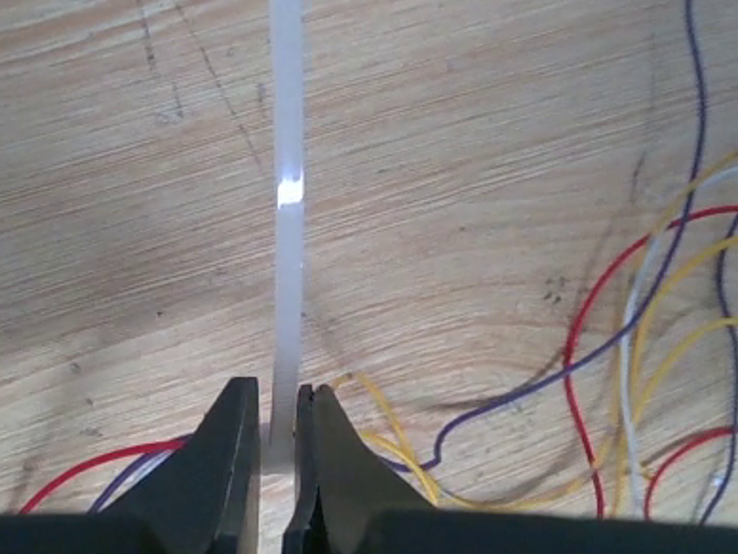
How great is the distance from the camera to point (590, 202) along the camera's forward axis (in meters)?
0.23

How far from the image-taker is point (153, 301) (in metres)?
0.18

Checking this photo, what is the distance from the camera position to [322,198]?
19.6 cm

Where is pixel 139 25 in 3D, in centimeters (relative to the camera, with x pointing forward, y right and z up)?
(17.6, -5.5, 6.0)

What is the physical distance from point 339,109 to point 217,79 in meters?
0.03

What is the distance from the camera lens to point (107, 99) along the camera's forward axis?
0.569ft

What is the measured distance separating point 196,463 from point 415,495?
0.03 meters

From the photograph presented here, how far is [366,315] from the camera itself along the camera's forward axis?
203 millimetres

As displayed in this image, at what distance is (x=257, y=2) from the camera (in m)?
0.19

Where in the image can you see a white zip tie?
[282,145]

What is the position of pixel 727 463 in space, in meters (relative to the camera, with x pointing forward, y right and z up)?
(0.258, 0.118, -0.062)

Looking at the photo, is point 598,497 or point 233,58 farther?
point 598,497

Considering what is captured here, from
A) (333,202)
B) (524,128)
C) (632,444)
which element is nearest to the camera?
(333,202)

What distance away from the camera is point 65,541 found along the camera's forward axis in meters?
0.03

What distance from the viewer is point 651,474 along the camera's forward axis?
0.806 feet

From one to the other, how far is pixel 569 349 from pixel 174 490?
0.17 m

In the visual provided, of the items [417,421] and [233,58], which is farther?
[417,421]

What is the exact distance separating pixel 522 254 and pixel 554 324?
0.02 metres
